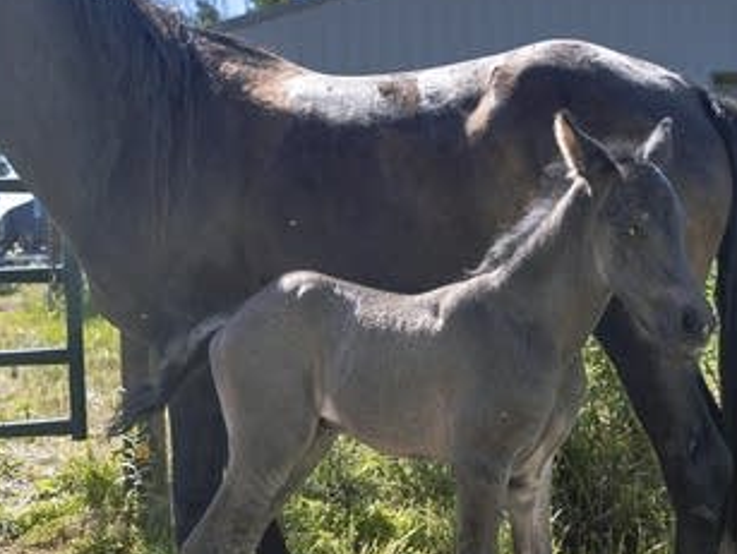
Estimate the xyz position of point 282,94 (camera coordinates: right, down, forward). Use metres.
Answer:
(-0.28, -0.58, 3.41)

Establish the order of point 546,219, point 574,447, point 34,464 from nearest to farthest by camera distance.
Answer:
point 546,219 < point 574,447 < point 34,464

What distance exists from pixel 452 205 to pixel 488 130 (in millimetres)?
247

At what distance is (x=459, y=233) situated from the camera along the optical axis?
10.5 ft

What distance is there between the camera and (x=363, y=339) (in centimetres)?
261

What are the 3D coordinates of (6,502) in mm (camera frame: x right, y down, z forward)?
(-1858, 1158, 5498)

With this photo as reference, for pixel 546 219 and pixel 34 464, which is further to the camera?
pixel 34 464

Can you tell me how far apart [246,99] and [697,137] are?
1.42 metres

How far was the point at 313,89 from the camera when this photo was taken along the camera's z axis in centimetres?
342

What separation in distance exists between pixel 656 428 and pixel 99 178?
1.89 meters

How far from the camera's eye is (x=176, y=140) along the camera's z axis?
3.33 meters

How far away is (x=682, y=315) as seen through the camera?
89.3 inches

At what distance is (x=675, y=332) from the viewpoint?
2273 millimetres

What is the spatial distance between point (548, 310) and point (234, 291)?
3.71 ft

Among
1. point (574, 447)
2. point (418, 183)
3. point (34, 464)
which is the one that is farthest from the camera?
point (34, 464)

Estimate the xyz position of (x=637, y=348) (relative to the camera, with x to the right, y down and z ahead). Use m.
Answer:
(0.83, 0.22, 3.25)

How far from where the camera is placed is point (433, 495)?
485cm

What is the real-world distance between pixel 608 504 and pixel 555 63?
7.04 ft

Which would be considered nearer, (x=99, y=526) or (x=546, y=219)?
(x=546, y=219)

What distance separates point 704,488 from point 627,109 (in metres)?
1.18

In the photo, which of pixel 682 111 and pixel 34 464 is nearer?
pixel 682 111

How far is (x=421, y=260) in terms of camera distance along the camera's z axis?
3232 millimetres

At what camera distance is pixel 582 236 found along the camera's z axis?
2.49 meters
